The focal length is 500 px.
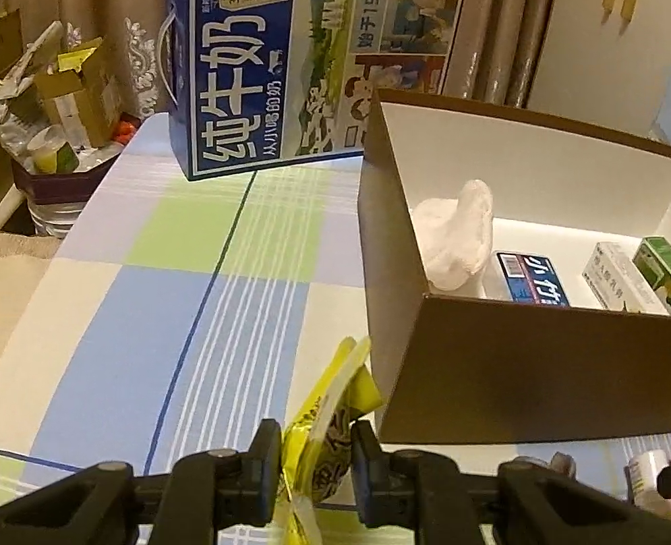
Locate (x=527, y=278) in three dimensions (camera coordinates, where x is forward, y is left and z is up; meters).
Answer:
(0.359, -0.144, -0.003)

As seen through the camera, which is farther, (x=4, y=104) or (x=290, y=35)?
(x=4, y=104)

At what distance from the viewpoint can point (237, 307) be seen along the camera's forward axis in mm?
349

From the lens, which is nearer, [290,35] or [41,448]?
[41,448]

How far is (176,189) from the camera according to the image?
451 mm

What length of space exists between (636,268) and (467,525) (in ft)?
1.284

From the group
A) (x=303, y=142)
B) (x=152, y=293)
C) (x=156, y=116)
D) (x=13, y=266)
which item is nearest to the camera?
(x=152, y=293)

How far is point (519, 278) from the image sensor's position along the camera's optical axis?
35.7 cm

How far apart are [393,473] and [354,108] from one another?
0.440 meters

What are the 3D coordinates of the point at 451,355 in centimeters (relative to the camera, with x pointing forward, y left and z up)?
(22.7, -5.4, -3.8)

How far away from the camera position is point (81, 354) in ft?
0.987

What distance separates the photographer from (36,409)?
10.39 inches

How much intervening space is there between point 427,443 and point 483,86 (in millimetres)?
1286

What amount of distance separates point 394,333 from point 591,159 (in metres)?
0.304

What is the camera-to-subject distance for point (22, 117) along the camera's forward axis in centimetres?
85.0

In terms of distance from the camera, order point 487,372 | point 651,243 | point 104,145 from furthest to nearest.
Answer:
point 104,145 → point 651,243 → point 487,372

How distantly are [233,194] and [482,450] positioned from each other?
0.307 meters

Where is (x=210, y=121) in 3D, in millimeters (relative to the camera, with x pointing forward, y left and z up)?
(430, 111, 138)

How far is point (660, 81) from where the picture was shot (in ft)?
2.320

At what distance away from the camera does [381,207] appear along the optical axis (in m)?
0.316

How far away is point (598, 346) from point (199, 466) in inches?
8.13

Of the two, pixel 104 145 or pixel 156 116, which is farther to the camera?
pixel 104 145

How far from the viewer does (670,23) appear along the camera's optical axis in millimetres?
649
